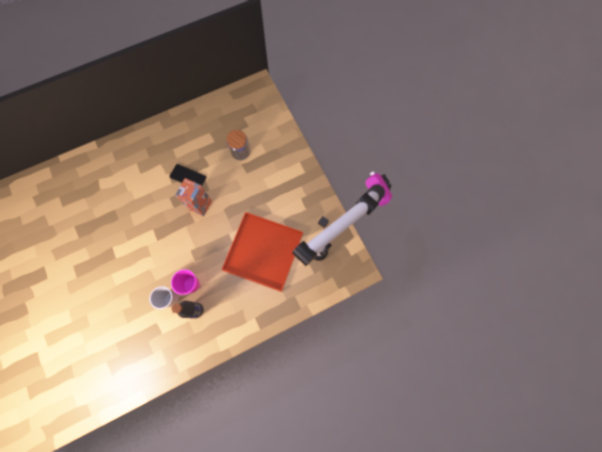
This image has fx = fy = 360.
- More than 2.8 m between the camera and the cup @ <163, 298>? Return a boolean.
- False
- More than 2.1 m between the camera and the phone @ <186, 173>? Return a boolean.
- False
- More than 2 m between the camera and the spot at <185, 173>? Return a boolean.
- False
